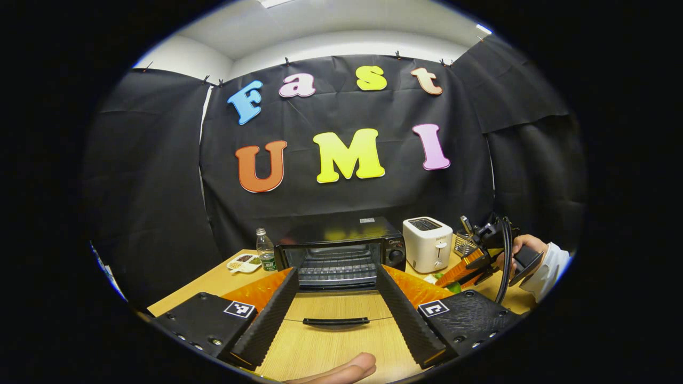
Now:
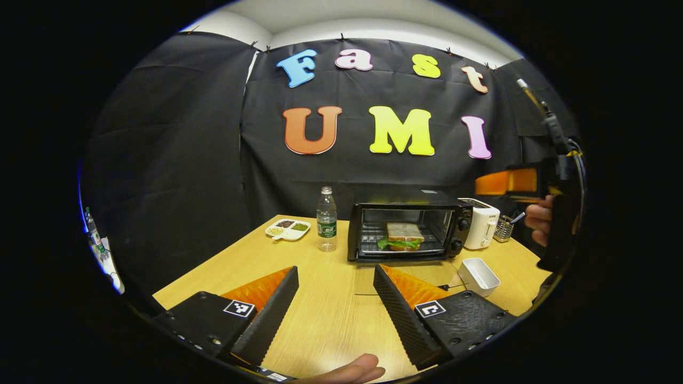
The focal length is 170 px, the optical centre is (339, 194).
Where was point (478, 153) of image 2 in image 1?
[434, 164]
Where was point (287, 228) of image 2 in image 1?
[245, 262]
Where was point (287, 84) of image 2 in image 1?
[237, 121]
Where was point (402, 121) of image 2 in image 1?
[347, 145]
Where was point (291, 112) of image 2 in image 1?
[242, 151]
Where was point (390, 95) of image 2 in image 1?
[334, 119]
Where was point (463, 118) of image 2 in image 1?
[415, 128]
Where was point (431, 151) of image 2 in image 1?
[381, 172]
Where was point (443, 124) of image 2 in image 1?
[393, 139]
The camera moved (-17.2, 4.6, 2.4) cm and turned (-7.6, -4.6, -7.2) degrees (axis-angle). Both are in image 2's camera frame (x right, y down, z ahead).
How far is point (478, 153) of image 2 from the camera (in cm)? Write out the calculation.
Match in image 1: (434, 164)
Lens distortion: too large to triangulate
Depth by eye ≈ 67.5 cm
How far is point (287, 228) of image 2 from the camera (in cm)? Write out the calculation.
Match in image 1: (245, 262)
Lens distortion: too large to triangulate
Depth by eye ≈ 59.7 cm
